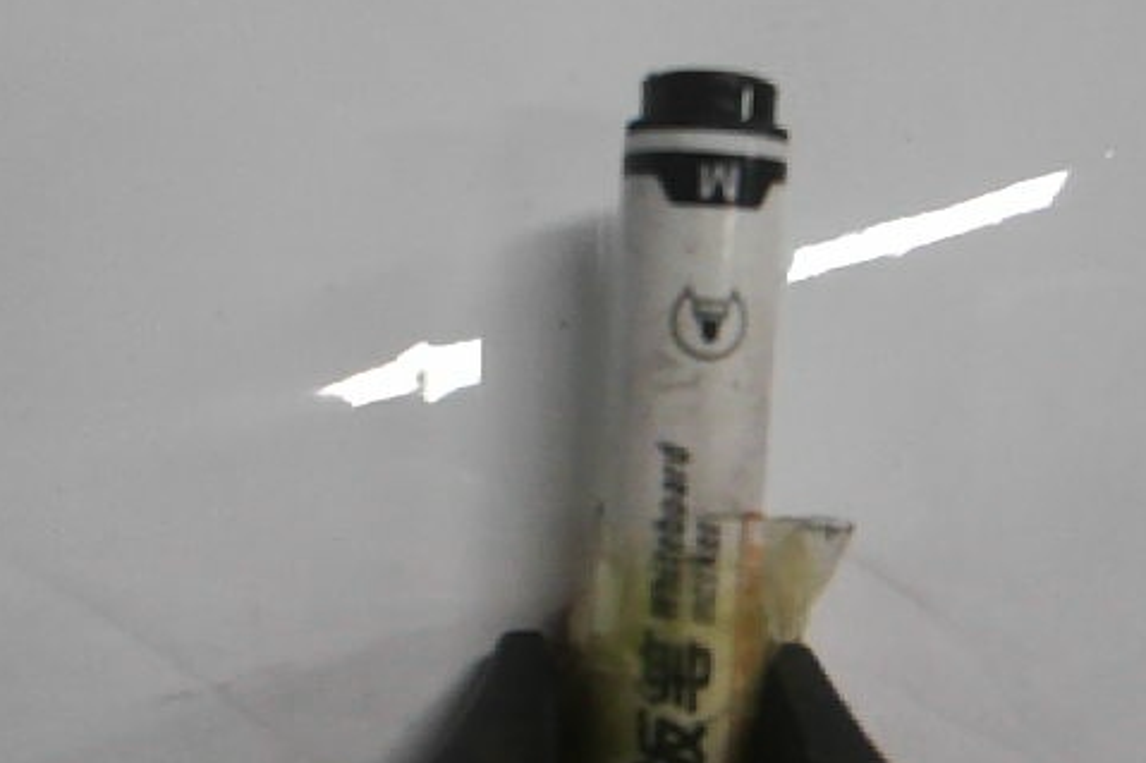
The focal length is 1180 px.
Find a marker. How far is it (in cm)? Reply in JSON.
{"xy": [666, 618], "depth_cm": 9.9}
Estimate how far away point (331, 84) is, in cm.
11.0
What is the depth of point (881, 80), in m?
0.136
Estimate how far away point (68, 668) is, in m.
0.104
